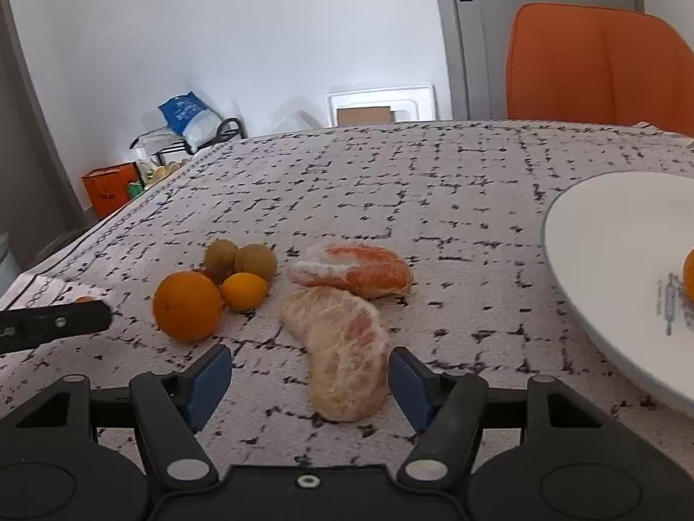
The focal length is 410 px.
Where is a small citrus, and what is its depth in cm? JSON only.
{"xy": [244, 291], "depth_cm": 23.8}
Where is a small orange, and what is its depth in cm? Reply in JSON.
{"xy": [187, 303], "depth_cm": 21.4}
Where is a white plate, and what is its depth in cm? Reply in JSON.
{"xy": [621, 234], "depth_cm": 19.7}
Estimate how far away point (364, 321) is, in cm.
18.5
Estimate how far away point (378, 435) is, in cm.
15.5
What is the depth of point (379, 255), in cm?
21.3
